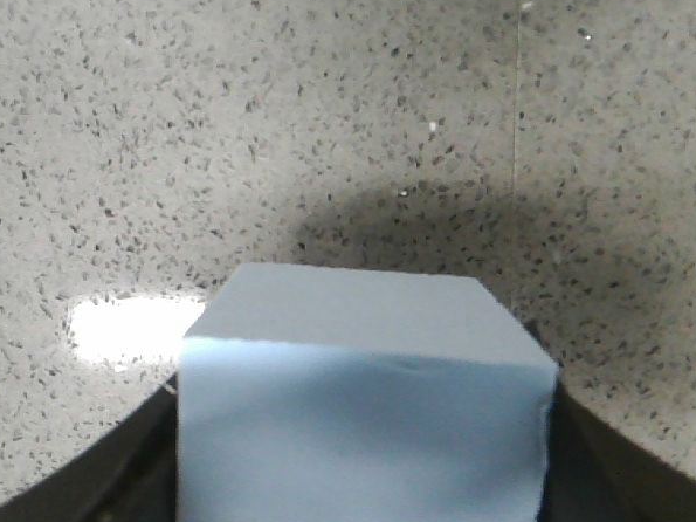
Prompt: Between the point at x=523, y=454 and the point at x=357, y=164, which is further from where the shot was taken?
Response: The point at x=357, y=164

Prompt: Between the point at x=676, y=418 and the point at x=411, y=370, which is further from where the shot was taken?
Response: The point at x=676, y=418

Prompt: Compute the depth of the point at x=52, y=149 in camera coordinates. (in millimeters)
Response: 167 mm

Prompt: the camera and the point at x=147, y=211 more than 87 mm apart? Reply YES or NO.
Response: YES

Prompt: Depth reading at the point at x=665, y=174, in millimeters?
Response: 168 mm

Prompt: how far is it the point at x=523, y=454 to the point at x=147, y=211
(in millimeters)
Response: 124 mm

